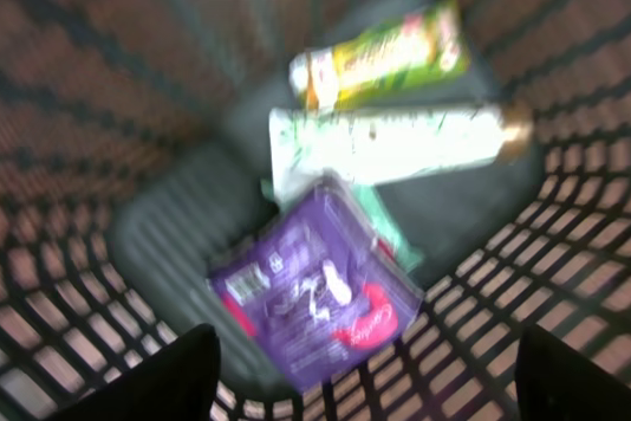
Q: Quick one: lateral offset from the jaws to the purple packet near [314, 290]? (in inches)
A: It comes to 1.3 in left.
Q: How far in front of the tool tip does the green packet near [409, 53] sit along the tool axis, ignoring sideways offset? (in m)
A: Close to 0.249 m.
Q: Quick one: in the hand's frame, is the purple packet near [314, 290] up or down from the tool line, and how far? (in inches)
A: It's 3.9 in down in the gripper's frame.
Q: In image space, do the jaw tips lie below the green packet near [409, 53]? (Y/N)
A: Y.
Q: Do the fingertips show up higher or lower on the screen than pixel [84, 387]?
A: In the photo, the fingertips appear higher than pixel [84, 387].
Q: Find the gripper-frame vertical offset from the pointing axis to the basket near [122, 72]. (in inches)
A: Move the gripper 2.0 in up.
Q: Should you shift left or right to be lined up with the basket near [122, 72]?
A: Left!
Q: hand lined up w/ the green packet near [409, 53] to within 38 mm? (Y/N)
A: N
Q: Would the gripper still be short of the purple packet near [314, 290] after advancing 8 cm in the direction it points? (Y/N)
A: Y
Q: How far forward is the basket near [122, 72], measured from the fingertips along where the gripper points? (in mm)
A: 121 mm more.
